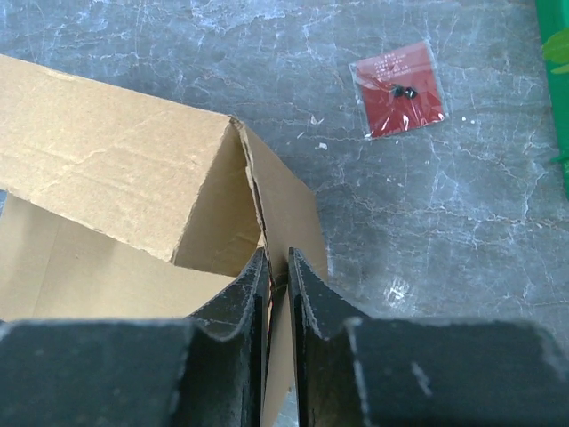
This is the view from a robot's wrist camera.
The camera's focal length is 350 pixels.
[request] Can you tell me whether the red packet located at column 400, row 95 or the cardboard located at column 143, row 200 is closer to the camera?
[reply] cardboard
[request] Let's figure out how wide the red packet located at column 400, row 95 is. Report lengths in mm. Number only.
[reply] 65
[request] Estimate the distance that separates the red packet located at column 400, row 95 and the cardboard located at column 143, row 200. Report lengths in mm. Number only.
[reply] 241
